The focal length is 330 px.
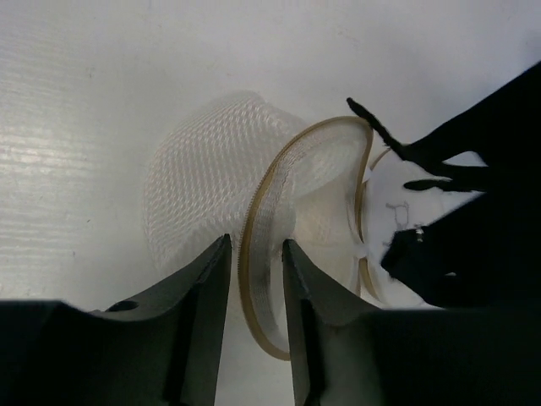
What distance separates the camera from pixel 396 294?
0.326 meters

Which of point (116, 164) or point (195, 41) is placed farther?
point (195, 41)

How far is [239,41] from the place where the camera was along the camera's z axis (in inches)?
9.98

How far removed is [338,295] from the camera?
8.3 cm

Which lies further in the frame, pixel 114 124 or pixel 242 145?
pixel 242 145

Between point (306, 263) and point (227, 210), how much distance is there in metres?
0.119

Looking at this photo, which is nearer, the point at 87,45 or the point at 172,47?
the point at 87,45

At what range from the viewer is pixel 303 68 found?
11.11 inches

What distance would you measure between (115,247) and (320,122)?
0.191 meters

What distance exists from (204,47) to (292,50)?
78 mm

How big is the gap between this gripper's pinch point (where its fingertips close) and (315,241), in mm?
125

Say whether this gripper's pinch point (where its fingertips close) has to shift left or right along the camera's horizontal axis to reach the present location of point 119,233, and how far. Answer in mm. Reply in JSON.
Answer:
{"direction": "left", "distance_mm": 89}

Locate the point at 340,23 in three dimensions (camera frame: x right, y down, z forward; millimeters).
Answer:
(66, -169, 305)

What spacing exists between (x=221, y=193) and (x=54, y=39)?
13.5 cm

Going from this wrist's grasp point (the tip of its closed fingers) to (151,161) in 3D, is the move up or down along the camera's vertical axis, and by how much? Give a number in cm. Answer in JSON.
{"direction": "up", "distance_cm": 4.6}

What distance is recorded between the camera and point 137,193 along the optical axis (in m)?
0.215

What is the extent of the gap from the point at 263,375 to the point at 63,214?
0.603 feet

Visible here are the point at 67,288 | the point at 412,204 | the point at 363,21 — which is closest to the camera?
the point at 67,288

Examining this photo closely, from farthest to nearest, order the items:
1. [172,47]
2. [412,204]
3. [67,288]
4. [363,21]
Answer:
[412,204] → [363,21] → [172,47] → [67,288]

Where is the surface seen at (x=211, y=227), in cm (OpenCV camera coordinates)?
(-3.8, 1.5, 21.9)

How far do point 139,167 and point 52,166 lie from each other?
0.159 feet

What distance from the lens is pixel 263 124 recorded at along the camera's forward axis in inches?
10.05

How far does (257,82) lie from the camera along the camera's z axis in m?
0.260

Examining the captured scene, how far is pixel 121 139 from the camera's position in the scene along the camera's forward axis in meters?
0.211

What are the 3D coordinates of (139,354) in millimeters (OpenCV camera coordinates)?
(-20, 23, 51)

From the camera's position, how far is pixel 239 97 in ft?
0.826

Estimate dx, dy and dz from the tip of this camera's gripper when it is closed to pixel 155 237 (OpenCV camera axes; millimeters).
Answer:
(-69, 3, 68)
